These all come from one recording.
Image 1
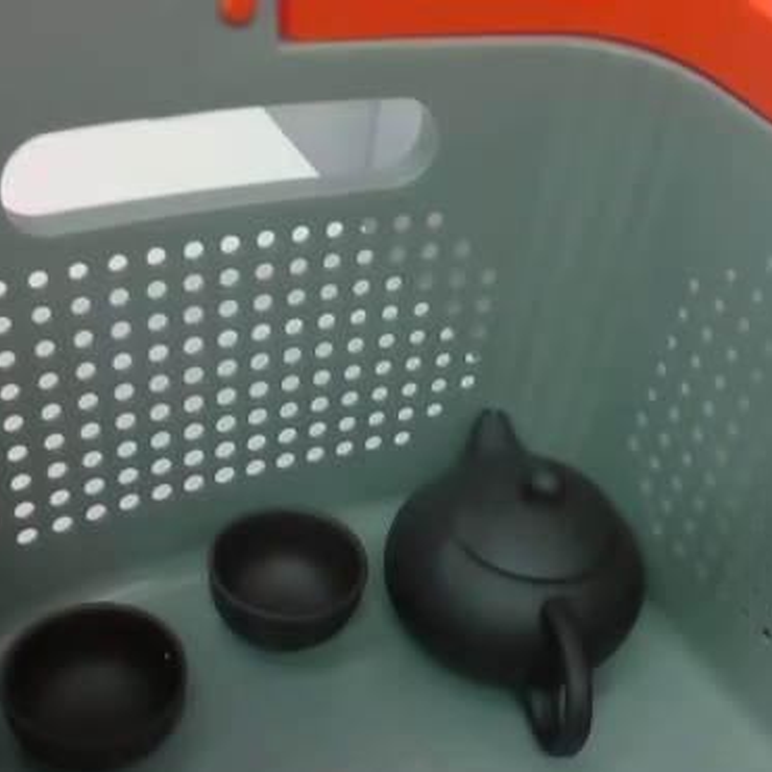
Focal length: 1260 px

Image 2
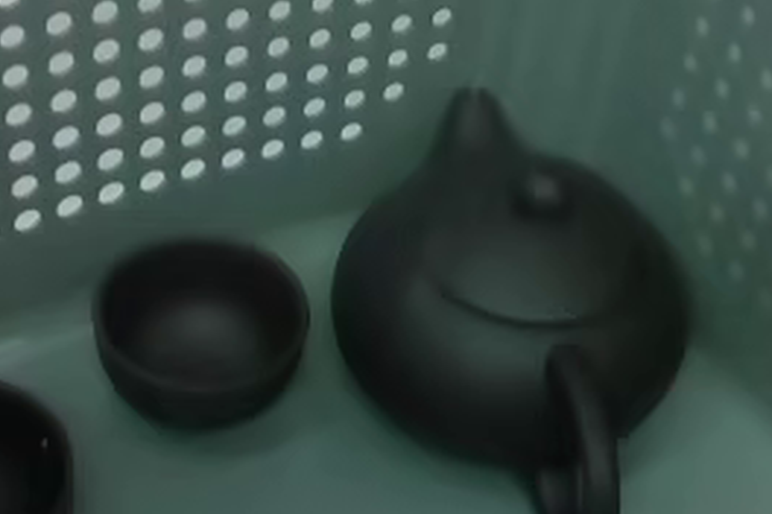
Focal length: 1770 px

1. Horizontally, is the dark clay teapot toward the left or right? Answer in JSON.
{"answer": "right"}
